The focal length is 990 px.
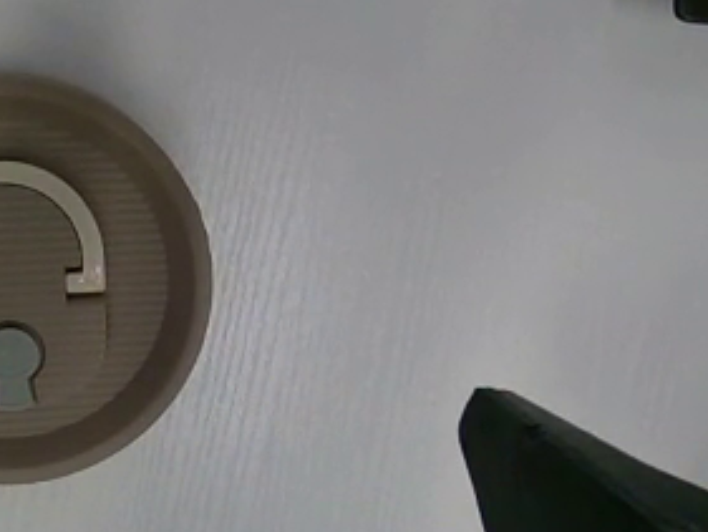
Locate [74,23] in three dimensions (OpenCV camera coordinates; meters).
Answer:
(-0.078, -0.068, 0.268)

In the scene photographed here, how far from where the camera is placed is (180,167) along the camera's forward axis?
0.934 feet

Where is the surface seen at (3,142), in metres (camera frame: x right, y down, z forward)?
(-0.095, -0.034, 0.256)

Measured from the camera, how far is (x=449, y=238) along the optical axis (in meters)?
0.314

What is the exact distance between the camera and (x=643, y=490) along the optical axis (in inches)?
4.22

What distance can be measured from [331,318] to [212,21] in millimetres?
96

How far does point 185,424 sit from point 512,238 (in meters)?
0.118

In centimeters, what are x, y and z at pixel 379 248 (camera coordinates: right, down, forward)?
(0.7, -0.5, 30.8)

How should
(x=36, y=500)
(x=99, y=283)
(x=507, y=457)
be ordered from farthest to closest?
(x=36, y=500) > (x=99, y=283) > (x=507, y=457)

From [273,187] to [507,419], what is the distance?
0.551ft

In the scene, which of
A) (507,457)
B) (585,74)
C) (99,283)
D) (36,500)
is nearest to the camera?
(507,457)

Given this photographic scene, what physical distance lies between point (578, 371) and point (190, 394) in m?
0.128

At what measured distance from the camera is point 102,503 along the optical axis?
0.971 feet

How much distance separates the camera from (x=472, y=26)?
30.3 cm

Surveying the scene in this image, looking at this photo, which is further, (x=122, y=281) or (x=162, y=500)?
(x=162, y=500)

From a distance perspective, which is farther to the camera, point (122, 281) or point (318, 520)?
point (318, 520)

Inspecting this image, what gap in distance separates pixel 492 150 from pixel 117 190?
11.7 cm

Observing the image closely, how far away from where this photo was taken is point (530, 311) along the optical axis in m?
0.327

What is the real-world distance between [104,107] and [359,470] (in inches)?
5.55

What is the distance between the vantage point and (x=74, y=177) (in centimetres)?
26.3

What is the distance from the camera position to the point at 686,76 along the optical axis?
327 millimetres

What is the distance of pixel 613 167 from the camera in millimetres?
326

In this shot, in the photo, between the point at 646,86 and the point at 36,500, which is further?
the point at 646,86
